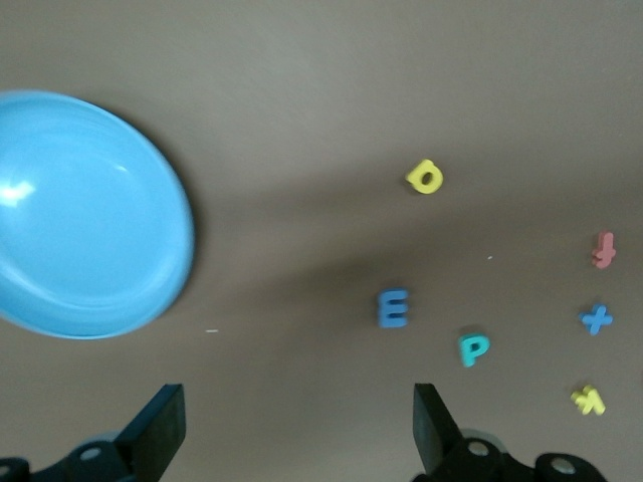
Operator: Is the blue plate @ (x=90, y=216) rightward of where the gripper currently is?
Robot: no
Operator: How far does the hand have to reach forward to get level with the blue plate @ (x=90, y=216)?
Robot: ~0.163 m
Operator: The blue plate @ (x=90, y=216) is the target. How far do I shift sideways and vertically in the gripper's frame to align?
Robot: left by 0.184 m and up by 0.072 m
